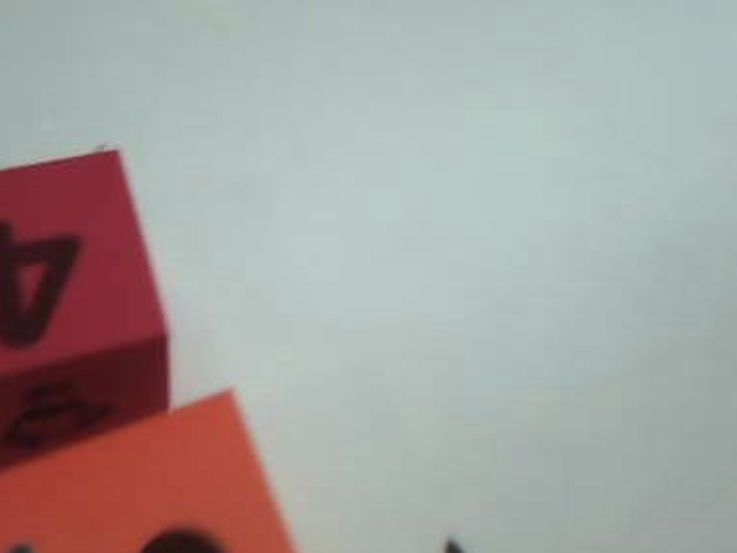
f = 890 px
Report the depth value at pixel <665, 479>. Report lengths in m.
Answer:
The camera is 0.243 metres from pixel <665, 479>.
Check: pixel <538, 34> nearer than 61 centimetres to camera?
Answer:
Yes
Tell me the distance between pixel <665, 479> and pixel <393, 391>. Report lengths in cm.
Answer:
7.5 centimetres or so.
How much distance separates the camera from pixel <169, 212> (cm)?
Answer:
It's 25.8 centimetres away.
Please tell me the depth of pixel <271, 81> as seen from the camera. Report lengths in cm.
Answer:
Approximately 29.2 centimetres.
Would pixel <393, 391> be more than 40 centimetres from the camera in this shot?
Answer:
No
